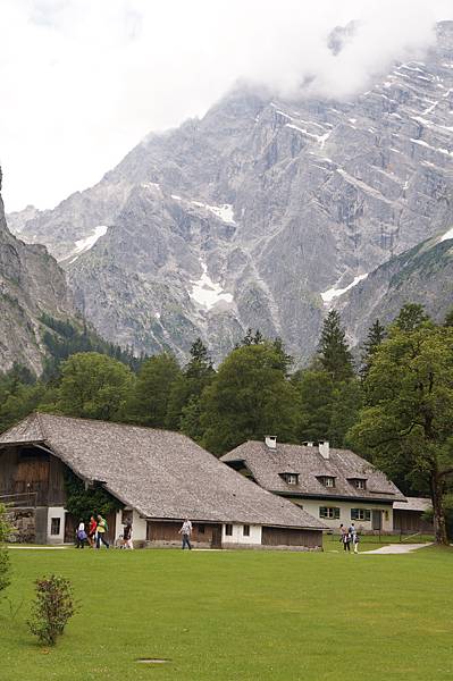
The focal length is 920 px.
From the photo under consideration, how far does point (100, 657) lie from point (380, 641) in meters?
7.77

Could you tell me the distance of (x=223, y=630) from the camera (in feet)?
85.3

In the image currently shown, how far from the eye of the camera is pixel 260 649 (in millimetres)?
23359

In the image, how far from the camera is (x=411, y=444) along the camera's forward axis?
229 ft

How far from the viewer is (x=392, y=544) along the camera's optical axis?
77.8m

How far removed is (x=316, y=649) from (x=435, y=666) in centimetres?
323

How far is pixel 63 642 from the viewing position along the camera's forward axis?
23.9 metres

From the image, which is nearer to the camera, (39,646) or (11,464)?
(39,646)

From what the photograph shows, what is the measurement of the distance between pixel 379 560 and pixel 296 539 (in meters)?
12.8

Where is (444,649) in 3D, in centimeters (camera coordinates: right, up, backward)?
(565, -802, -2395)

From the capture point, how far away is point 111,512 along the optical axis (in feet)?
190

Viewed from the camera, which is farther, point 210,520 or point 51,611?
point 210,520

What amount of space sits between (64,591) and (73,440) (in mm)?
39734

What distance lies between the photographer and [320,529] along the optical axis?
64938 mm

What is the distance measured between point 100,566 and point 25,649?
54.8ft

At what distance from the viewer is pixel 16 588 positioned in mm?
31781

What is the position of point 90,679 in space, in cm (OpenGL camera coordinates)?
(-288, -715, -1950)

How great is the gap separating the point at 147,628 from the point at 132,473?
35706 millimetres

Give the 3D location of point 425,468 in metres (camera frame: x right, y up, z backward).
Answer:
(15.14, -9.73, -70.38)

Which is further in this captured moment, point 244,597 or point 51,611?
point 244,597

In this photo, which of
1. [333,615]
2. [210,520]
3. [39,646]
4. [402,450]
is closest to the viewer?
[39,646]

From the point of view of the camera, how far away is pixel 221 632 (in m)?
25.6

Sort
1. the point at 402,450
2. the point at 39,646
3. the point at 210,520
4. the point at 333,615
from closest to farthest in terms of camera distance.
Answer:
1. the point at 39,646
2. the point at 333,615
3. the point at 210,520
4. the point at 402,450
